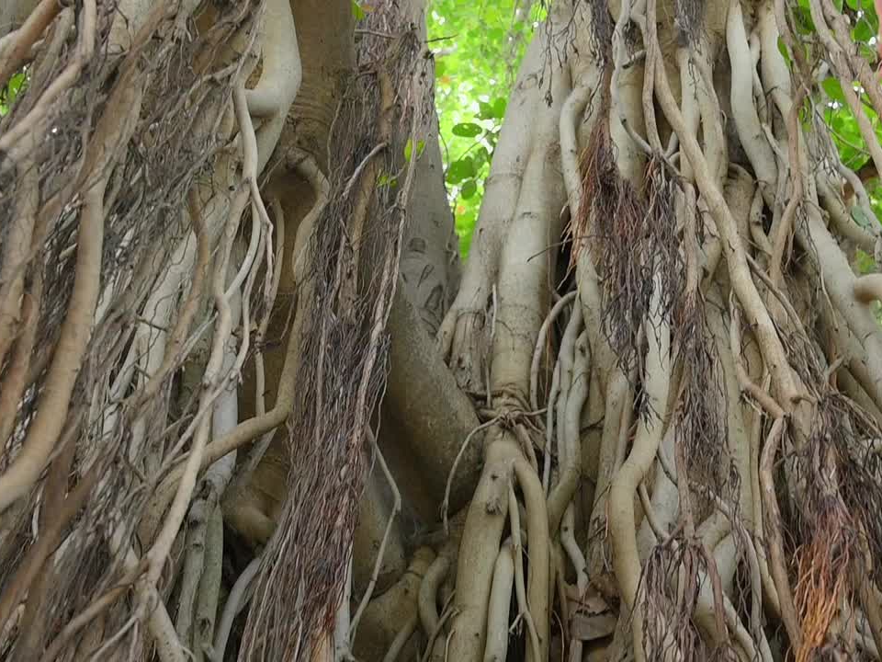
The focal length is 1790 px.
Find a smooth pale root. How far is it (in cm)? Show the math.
Position in the image: (495, 217)
Endpoints: (460, 383), (545, 29)
Size in the image = √((545 − 460)² + (383 − 29)²) = 364 px
Real size ≈ 95.0 cm
Distance = focal length × real size ÷ size in the image = 1790 × 95.0 ÷ 364 = 467.2 cm
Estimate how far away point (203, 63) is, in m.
3.57
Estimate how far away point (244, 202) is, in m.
3.55
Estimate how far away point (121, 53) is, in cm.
321.4
